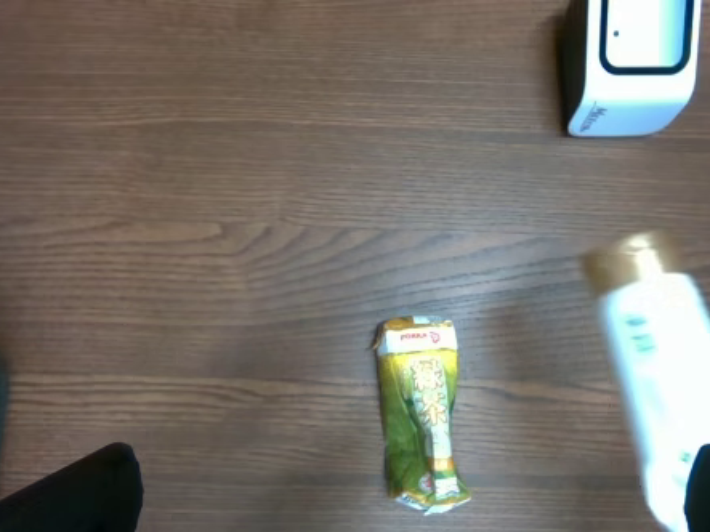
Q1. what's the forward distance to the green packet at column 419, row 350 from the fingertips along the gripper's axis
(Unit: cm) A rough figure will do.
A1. 24

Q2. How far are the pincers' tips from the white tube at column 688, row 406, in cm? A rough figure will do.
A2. 20

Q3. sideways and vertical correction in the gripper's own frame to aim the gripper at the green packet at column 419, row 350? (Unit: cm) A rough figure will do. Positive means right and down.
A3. 1, 13

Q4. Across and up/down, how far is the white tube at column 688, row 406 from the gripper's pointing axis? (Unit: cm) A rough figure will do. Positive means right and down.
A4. 13, 8

